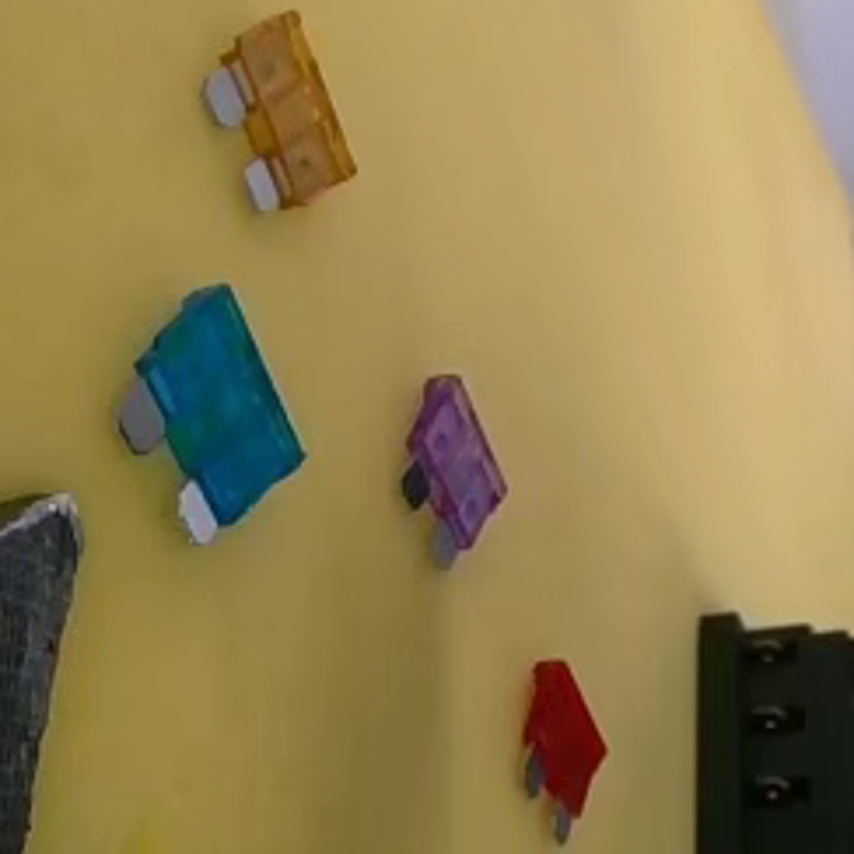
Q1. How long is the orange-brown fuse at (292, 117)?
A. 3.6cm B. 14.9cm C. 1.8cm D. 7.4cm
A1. C

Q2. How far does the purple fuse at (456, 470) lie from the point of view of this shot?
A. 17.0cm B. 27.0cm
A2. A

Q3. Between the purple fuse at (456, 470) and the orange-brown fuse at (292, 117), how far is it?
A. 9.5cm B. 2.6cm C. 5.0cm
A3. C

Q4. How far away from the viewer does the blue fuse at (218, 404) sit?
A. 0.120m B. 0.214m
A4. A

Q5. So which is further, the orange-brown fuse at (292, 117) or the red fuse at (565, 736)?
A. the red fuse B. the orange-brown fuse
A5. A

